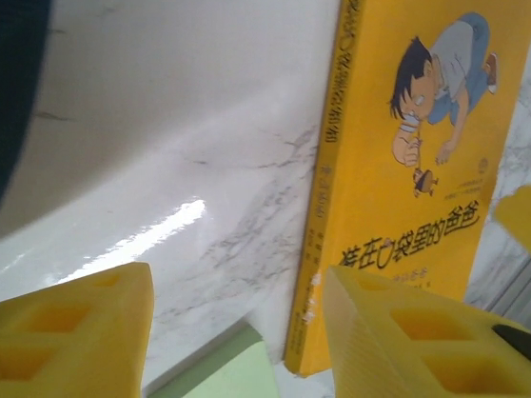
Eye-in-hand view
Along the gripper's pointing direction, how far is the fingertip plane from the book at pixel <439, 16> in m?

0.116 meters.

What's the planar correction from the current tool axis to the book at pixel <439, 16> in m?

Right by 0.091 meters, then up by 0.051 meters.

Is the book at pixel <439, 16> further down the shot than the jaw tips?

No.

